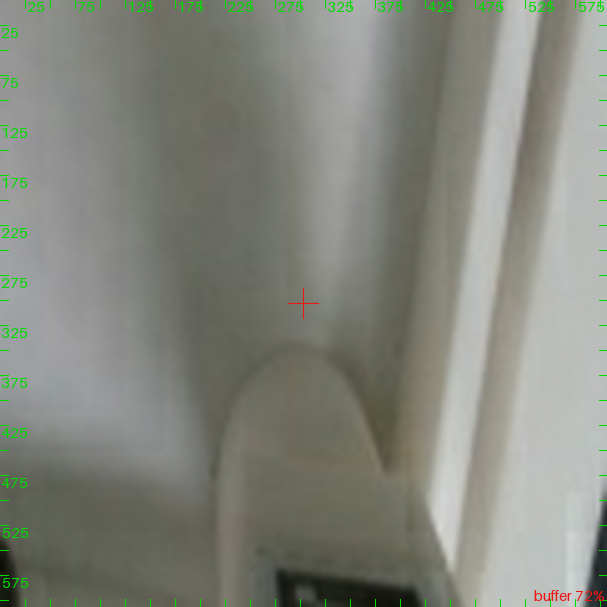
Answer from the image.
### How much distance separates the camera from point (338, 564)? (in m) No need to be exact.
0.11

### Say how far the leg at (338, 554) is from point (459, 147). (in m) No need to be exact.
0.06

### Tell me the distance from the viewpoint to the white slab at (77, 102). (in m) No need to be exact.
0.15

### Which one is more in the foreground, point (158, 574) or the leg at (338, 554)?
leg at (338, 554)

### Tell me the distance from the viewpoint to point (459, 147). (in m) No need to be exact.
0.15

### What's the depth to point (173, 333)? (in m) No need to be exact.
0.16

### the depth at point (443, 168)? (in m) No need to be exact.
0.16

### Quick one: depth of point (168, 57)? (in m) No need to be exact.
0.15

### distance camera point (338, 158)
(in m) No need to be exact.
0.16

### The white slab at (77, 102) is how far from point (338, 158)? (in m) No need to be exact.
0.05

